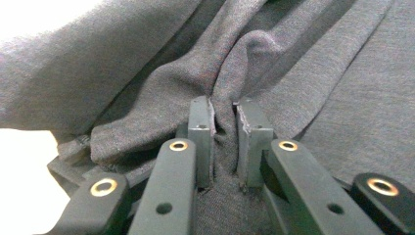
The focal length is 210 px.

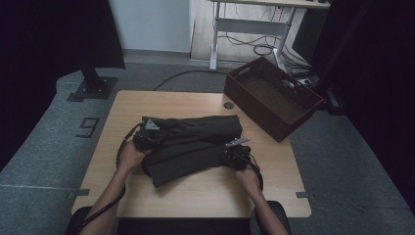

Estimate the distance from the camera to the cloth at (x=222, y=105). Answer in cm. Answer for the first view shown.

about 11.8 centimetres

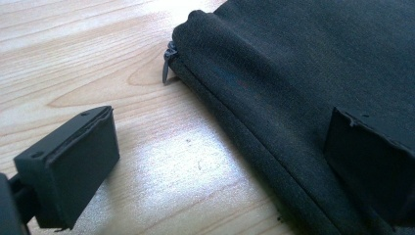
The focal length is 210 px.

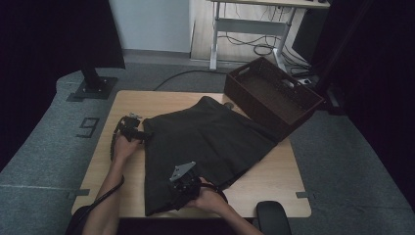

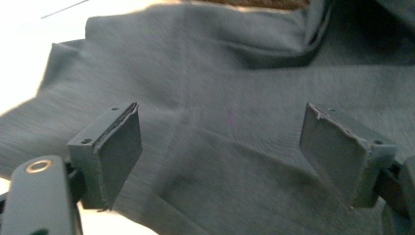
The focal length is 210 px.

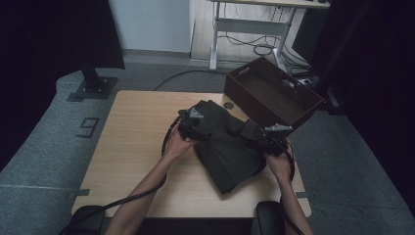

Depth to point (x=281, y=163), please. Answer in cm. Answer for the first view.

about 6.9 centimetres

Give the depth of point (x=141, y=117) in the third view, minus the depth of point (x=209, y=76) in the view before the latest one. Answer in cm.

-11.7 centimetres

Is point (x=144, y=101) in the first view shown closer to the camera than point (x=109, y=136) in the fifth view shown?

no

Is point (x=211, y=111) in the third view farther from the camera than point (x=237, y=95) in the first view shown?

no

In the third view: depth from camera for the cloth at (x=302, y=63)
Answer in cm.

about 10.3 centimetres

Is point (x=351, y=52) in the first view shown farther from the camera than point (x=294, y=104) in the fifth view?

no

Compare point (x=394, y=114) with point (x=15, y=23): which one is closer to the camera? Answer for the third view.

point (x=394, y=114)

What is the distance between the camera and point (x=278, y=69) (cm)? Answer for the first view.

about 15.7 centimetres

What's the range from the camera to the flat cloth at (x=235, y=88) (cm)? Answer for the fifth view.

about 21.1 centimetres

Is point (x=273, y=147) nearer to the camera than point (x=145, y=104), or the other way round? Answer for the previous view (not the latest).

point (x=273, y=147)

